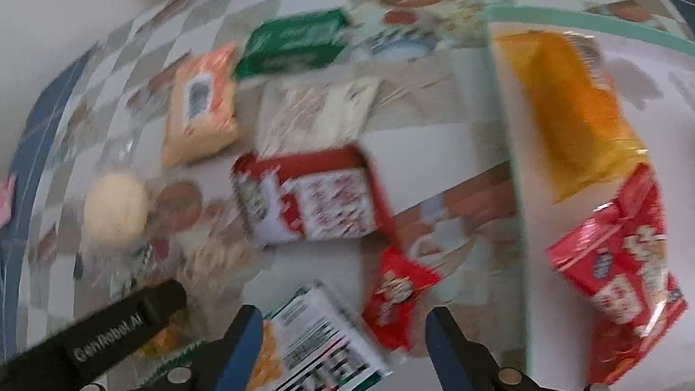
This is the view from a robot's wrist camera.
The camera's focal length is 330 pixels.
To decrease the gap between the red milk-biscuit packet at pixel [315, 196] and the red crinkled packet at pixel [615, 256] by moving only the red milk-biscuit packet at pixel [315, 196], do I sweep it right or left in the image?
Right.

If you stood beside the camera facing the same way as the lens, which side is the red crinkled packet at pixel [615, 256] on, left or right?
Right.

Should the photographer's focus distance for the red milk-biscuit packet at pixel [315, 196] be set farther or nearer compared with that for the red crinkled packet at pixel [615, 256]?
Farther.

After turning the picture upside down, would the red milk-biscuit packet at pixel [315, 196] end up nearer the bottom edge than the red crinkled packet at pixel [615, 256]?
Yes.

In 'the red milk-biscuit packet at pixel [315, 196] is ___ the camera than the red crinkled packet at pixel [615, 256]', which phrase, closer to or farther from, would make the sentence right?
Farther from.

